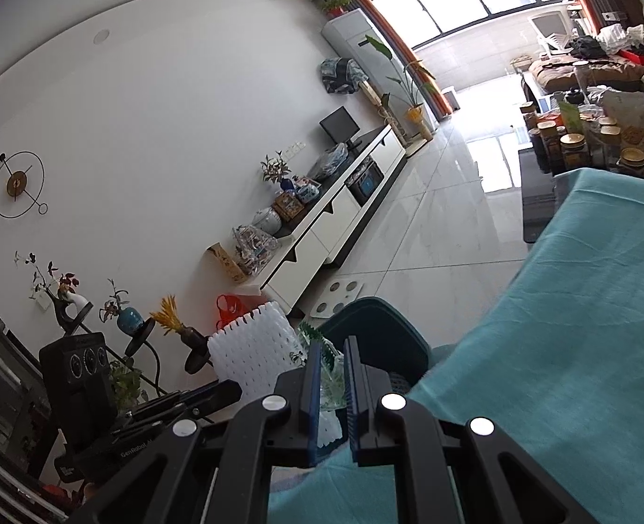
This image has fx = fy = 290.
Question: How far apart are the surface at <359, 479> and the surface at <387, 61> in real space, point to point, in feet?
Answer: 10.6 ft

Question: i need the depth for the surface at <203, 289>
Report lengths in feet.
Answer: 5.3 ft

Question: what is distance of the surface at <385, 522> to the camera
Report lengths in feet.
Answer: 0.4 ft

